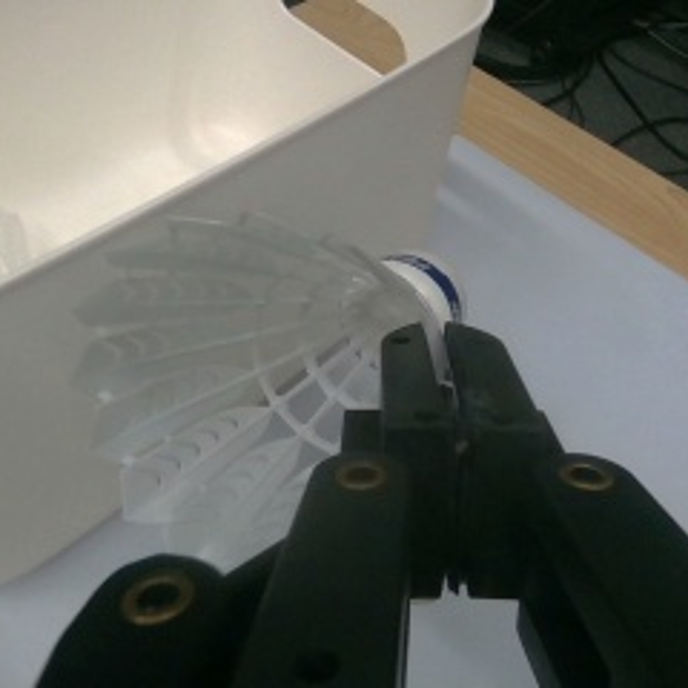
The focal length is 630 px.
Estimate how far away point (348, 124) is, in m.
0.172
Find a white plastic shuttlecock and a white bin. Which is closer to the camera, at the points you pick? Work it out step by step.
White plastic shuttlecock: pixel (247, 311), depth ≈ 16.2 cm
White bin: pixel (98, 116), depth ≈ 32.0 cm
Depths: 16.2 < 32.0
Answer: white plastic shuttlecock
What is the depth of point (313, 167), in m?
0.173
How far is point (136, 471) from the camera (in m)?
0.150
